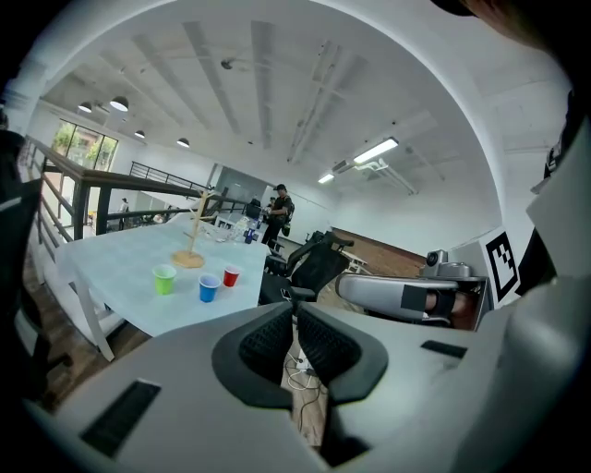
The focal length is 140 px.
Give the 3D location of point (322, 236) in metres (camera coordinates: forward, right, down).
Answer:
(1.974, 0.417, 0.054)

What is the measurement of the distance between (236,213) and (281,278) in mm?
2058

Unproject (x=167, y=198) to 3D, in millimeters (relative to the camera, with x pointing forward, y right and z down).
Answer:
(4932, -5632, -1570)

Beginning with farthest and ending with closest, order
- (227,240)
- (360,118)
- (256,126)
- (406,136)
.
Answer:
(256,126) > (360,118) > (406,136) > (227,240)

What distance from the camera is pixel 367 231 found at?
4.09m

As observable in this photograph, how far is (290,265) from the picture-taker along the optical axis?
1.92m

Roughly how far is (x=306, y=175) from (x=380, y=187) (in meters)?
3.27

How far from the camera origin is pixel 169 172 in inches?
198.44

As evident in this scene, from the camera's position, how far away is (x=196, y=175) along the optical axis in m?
5.41

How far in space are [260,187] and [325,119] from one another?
417.1 cm

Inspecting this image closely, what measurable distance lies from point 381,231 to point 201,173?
7405mm

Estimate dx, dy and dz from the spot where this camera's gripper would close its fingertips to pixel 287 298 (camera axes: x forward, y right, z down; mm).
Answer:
(1091, -61, 543)

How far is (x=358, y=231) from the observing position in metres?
4.51

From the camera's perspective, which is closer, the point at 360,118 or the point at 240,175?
the point at 360,118

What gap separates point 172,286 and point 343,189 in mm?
6852

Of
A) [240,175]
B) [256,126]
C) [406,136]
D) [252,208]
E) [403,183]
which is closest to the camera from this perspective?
[406,136]

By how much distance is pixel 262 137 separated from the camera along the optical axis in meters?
4.62

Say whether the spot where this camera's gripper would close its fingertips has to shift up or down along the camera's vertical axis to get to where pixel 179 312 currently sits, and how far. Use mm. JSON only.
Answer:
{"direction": "down", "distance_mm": 182}

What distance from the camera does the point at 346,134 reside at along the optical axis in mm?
2939

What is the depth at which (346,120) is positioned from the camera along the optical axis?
2.50m

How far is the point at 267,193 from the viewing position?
614.3 centimetres

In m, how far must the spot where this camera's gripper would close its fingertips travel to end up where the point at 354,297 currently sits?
0.09

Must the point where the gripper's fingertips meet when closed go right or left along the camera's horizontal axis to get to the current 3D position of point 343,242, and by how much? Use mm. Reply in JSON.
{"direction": "right", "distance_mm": 530}

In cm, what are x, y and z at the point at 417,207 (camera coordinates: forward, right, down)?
(258.2, 286.3, -59.5)

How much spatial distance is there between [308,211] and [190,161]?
19.762 ft

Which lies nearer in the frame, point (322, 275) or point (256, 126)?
point (322, 275)

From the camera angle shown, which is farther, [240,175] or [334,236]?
[240,175]
